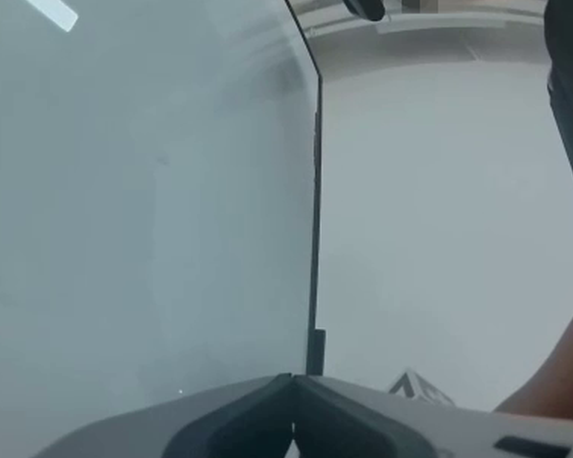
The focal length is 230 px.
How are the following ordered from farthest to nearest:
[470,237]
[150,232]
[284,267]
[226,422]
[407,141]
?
[407,141] → [470,237] → [284,267] → [150,232] → [226,422]

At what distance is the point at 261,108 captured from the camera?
23.8 cm

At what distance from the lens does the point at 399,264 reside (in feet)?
2.337

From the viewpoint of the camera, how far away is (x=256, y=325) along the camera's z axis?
0.194 m

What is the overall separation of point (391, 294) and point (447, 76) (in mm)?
1074

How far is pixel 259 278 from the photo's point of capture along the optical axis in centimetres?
20.8

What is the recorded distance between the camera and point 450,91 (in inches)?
33.35

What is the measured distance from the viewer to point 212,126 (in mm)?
167

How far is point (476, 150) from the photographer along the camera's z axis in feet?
2.320

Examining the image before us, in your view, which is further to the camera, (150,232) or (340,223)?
(340,223)

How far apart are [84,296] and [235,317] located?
0.364ft

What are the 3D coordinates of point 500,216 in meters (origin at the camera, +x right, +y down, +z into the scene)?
(0.701, -0.066, 0.589)

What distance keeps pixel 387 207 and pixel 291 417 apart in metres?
0.836

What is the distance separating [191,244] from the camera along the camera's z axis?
140mm

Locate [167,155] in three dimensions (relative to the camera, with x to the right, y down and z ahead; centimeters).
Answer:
(-7.1, -4.6, 12.9)

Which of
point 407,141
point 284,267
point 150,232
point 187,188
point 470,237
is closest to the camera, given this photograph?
point 150,232

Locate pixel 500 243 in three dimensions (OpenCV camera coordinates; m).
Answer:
(0.675, 0.023, 0.561)

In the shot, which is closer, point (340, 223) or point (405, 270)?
point (405, 270)

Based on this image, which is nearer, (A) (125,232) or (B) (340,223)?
(A) (125,232)

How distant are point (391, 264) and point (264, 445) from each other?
0.753 metres

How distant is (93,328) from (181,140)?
0.119 m

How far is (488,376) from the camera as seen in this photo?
432 mm

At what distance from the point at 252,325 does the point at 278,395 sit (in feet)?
0.351
